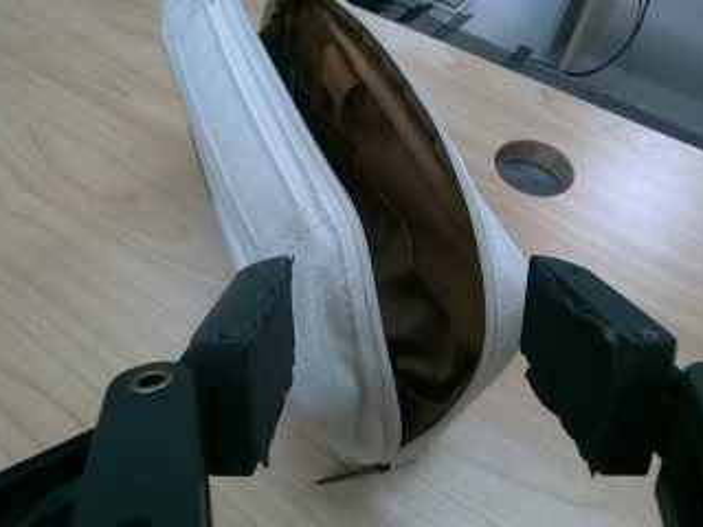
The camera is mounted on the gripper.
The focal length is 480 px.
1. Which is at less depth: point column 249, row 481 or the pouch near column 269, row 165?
The pouch near column 269, row 165 is closer to the camera.
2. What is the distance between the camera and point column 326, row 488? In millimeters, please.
It's 190 mm away.
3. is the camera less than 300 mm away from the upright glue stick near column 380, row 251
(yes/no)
I can't answer that: there isn't an upright glue stick in the photo.
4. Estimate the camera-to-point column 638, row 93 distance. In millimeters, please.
About 1333 mm.
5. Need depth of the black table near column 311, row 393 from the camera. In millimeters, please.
The camera can't see the black table from here.
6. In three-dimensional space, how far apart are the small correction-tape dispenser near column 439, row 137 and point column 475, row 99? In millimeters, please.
This photo doesn't show any small correction-tape dispenser.
